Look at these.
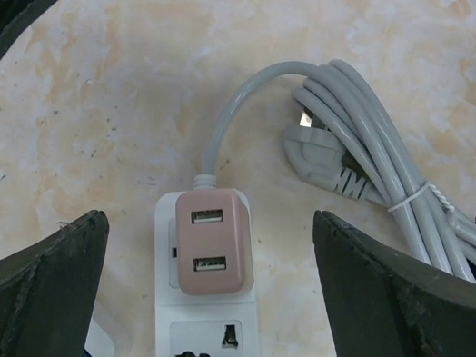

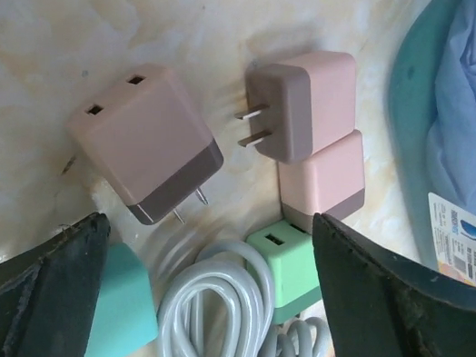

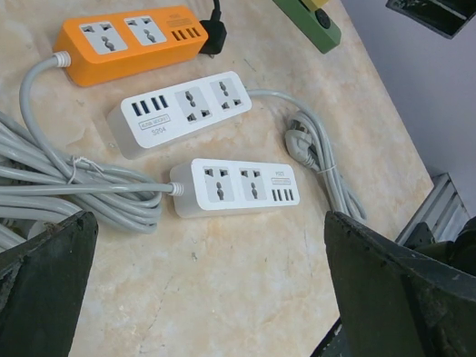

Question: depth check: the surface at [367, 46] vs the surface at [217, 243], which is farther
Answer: the surface at [367, 46]

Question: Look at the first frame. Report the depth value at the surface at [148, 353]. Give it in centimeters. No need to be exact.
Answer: 21 cm

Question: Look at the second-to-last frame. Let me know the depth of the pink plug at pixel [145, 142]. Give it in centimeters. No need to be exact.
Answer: 13 cm

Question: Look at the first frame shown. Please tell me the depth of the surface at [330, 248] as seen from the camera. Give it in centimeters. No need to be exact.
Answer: 13 cm

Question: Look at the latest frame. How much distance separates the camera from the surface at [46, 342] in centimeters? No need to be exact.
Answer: 10 cm

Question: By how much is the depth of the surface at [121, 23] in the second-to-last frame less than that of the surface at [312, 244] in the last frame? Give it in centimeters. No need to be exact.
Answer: 36 cm

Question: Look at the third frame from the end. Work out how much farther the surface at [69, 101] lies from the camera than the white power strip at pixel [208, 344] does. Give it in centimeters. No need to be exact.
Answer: 7 cm

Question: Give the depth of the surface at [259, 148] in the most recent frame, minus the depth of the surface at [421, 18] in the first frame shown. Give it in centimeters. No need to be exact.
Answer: 23 cm

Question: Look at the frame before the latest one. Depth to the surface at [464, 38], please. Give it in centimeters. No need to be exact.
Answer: 24 cm

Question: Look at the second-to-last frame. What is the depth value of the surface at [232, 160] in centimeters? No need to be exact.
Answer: 19 cm

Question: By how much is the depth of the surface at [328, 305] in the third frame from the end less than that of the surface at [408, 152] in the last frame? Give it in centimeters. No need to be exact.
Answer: 63 cm

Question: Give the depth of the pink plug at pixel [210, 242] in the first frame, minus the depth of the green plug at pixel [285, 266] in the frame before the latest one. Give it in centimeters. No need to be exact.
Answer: -5 cm

